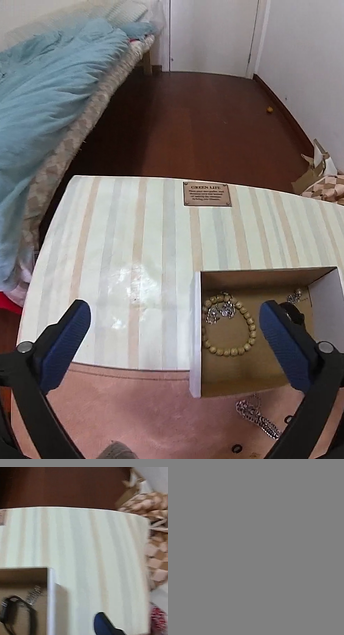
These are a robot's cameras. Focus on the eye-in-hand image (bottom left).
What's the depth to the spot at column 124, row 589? About 9.9in
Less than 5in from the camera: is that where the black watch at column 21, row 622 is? No
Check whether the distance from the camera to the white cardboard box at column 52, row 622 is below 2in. No
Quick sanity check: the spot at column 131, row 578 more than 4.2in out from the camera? Yes
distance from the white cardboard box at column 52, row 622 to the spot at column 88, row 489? About 40.3in
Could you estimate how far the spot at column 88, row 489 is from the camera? About 40.5in
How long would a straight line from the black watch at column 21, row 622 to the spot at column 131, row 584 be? About 7.8in
